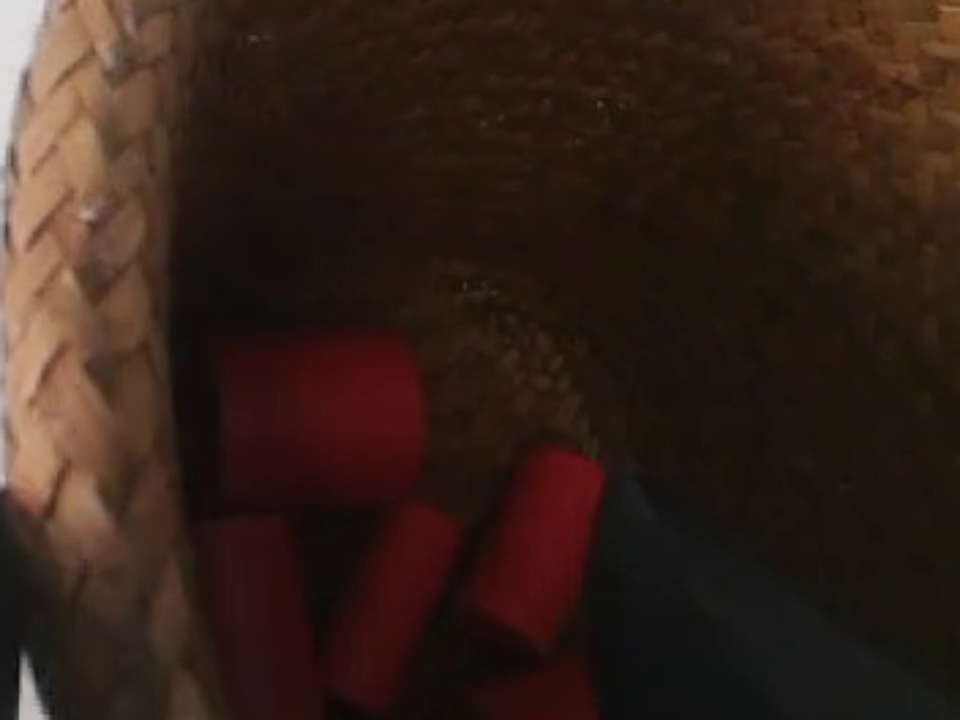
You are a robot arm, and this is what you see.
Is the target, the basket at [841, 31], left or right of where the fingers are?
right
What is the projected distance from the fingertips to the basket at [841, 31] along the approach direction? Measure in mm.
177mm
